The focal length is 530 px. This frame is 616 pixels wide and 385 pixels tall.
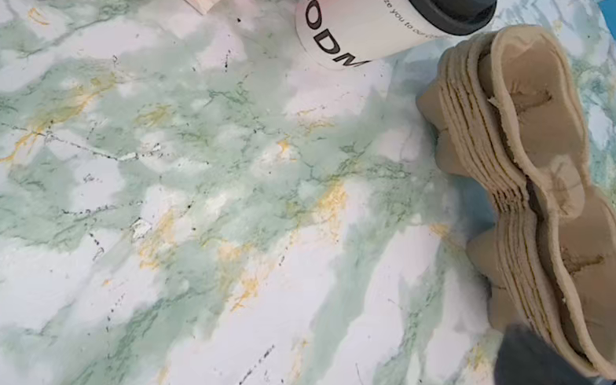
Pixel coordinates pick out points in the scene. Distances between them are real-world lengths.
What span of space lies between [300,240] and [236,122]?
0.257ft

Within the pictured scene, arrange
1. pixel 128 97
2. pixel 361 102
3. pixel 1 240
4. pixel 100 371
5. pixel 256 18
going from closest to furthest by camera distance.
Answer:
pixel 1 240, pixel 100 371, pixel 128 97, pixel 256 18, pixel 361 102

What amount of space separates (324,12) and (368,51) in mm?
37

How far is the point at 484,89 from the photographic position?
37.1 centimetres

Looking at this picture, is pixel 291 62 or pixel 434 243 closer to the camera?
pixel 291 62

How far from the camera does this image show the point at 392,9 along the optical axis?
29.4 centimetres

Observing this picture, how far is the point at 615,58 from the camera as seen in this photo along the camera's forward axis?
659mm

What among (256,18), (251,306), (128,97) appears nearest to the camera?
(128,97)

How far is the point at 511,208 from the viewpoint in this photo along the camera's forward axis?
0.39m

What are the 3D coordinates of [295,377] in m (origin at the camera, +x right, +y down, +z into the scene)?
(-0.009, 0.092, 0.331)

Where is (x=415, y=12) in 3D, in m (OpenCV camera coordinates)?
(0.059, -0.093, 0.287)

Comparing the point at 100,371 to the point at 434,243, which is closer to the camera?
the point at 100,371

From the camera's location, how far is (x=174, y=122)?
30.2cm

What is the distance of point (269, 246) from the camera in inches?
13.06

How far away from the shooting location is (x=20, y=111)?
0.25 meters

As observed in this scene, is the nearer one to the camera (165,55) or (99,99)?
(99,99)

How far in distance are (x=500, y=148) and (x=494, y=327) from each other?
0.13m

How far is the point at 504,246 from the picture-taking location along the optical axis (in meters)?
0.39

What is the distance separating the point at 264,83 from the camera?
1.131 feet

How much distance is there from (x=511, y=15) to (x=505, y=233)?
0.838ft

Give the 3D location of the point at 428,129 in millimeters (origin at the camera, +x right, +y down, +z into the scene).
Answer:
(94, -50, 437)

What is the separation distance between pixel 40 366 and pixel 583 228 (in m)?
0.37

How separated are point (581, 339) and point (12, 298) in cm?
31.9
